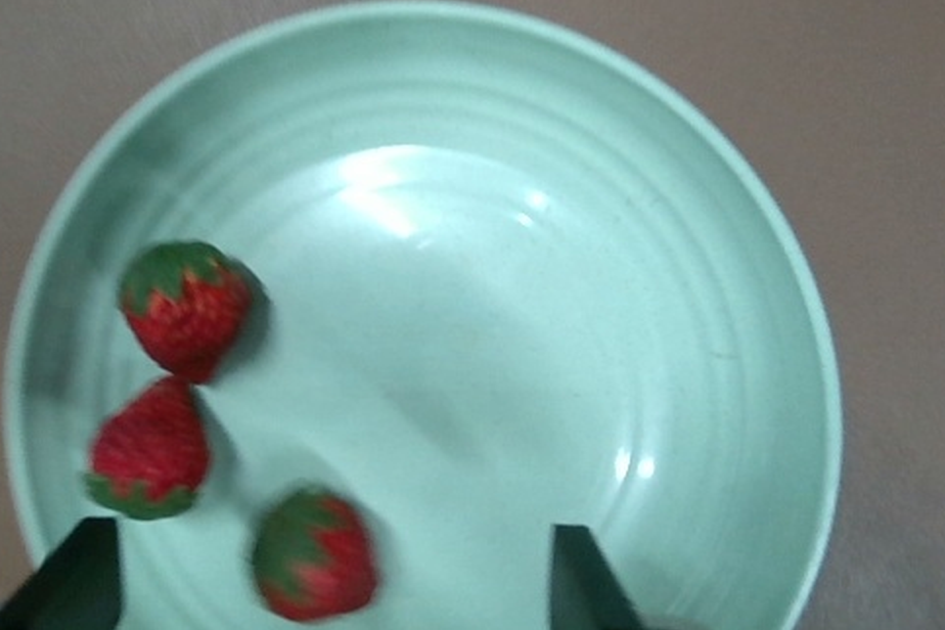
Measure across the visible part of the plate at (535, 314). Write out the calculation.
True size ≈ 19.9 cm
Edge pixels: (6, 371), (838, 371)
Size in pixels = 838 − 6 = 832 px
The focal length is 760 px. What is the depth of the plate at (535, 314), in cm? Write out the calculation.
Distance from the camera = focal length × true size / size in pixels = 760 × 19.9 / 832 = 18.2 cm
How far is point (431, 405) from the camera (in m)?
0.20
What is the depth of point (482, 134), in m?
0.20
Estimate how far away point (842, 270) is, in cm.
18.9
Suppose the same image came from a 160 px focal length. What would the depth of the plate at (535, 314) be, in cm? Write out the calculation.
Distance from the camera = focal length × true size / size in pixels = 160 × 19.9 / 832 = 3.8 cm
